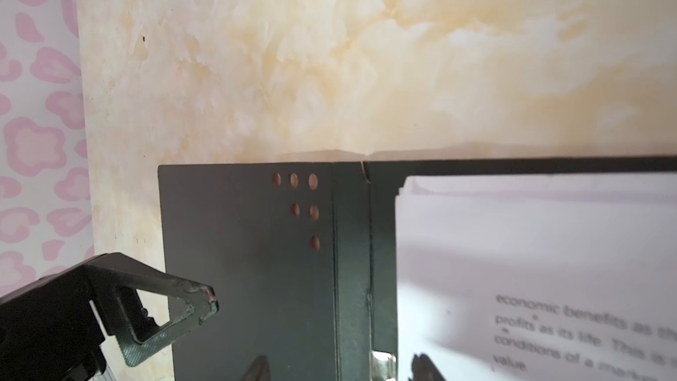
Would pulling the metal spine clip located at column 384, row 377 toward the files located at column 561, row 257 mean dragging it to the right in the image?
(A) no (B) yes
(B) yes
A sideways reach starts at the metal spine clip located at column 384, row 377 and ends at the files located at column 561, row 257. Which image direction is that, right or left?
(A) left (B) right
(B) right
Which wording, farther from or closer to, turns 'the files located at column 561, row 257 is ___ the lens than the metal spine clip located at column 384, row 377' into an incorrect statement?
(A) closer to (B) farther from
(B) farther from
